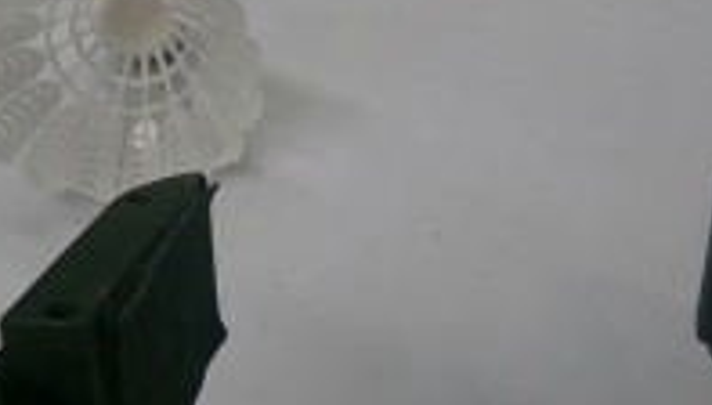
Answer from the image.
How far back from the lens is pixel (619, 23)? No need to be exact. Around 21 centimeters.
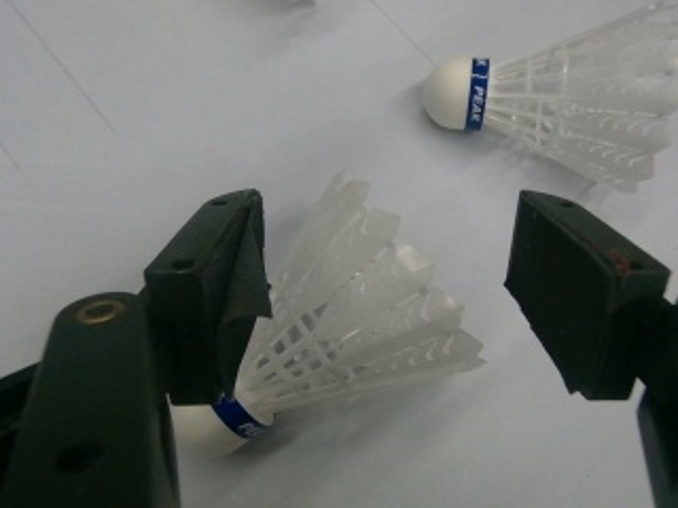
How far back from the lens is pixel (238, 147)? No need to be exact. Around 17 centimeters.
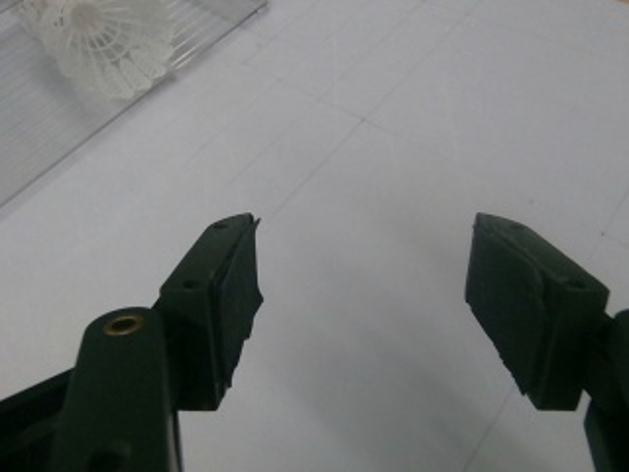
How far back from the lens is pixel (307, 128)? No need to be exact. Around 22 centimeters.
